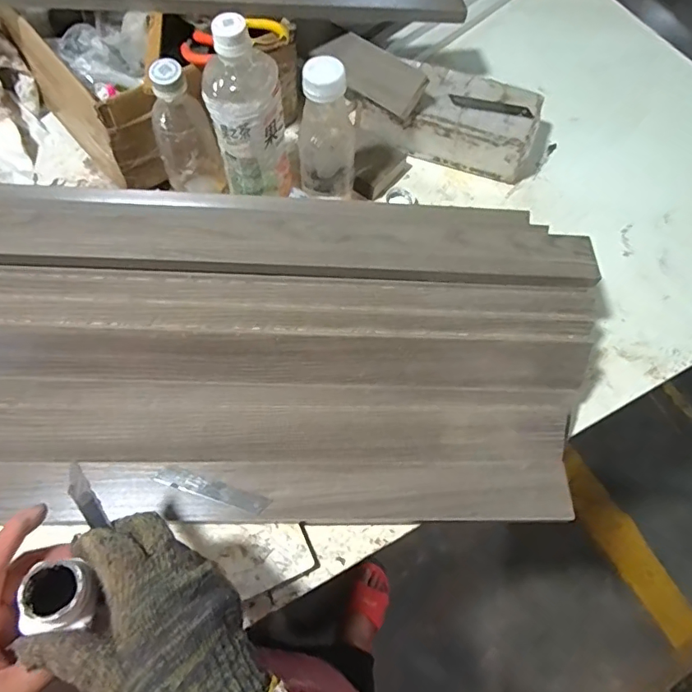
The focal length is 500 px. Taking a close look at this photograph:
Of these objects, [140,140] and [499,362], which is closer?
[499,362]

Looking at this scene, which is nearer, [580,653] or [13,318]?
[13,318]

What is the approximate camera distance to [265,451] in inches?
17.26

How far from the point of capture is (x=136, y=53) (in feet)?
1.730

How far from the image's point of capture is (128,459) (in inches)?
16.93

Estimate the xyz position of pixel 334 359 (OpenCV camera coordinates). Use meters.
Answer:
(-0.010, 0.012, 0.434)

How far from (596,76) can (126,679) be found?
3.001 ft

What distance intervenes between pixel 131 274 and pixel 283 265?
0.442ft

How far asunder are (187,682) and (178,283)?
304 millimetres

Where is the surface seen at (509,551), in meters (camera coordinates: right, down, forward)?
(0.416, 0.521, 1.249)

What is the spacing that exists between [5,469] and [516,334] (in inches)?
18.26

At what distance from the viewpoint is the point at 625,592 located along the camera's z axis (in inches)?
47.33

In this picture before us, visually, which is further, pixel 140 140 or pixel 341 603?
pixel 341 603

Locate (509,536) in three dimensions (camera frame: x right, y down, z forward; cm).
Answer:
(41.6, 48.7, 125.9)

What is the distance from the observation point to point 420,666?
1.204 metres

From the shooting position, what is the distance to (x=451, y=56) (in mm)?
768

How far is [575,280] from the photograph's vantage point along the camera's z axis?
0.466m

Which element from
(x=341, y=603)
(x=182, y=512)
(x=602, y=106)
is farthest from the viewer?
(x=341, y=603)

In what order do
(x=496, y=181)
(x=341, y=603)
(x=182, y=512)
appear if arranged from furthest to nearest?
1. (x=341, y=603)
2. (x=496, y=181)
3. (x=182, y=512)

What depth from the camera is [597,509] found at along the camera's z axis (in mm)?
1300

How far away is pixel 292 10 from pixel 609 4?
1.804ft

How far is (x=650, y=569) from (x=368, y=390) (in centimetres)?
121.9

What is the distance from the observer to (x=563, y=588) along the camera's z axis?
46.68 inches
